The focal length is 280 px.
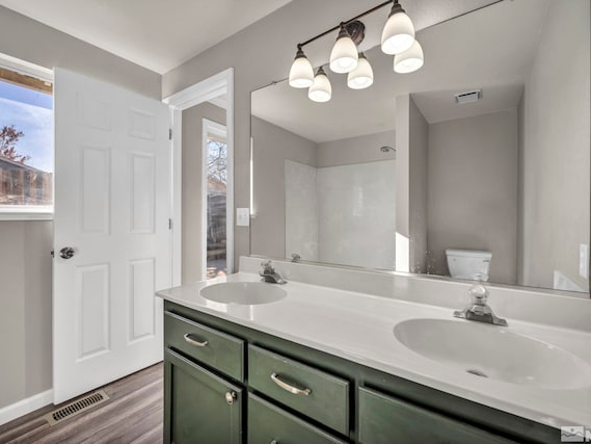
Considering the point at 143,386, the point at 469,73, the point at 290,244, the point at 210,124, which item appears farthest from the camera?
the point at 210,124

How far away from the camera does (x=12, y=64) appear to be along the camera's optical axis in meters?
1.68

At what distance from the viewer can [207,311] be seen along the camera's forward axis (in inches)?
41.9

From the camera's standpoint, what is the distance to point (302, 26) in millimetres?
1513

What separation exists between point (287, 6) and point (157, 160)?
142 centimetres

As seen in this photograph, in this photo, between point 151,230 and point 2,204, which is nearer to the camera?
point 2,204

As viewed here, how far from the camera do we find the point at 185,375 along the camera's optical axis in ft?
3.87

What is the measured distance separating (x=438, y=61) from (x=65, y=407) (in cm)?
274

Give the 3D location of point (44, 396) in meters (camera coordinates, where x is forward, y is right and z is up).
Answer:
(1.74, -1.57, -1.09)

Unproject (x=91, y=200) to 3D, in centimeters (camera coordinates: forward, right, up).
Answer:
(185, -135, 14)

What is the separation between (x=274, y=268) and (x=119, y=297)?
1231 millimetres

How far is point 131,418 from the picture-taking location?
1.64 metres

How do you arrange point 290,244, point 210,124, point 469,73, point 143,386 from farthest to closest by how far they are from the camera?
point 210,124
point 143,386
point 290,244
point 469,73

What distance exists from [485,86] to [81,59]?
240 cm

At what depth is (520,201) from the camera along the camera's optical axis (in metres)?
1.01

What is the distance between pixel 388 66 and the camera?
4.06ft

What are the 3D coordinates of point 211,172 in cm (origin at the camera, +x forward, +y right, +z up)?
(268, -81, 48)

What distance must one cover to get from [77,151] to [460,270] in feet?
7.41

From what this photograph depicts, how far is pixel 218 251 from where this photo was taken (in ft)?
8.78

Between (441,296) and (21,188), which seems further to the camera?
(21,188)

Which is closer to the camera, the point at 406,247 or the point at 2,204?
the point at 406,247

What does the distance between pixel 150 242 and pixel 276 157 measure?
1.26 m

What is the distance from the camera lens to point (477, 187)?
107cm
